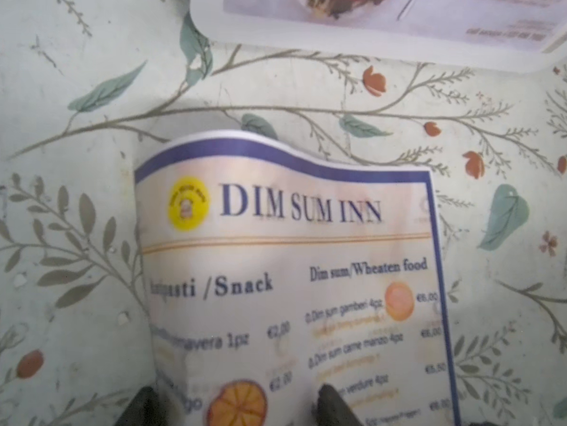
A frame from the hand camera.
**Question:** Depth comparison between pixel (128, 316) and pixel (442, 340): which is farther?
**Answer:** pixel (442, 340)

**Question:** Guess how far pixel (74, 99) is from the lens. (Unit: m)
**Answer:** 0.094 m

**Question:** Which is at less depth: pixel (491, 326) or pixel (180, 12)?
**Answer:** pixel (180, 12)

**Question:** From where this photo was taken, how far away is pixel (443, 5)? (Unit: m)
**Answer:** 0.120 m

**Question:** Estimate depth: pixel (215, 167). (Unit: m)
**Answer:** 0.079 m

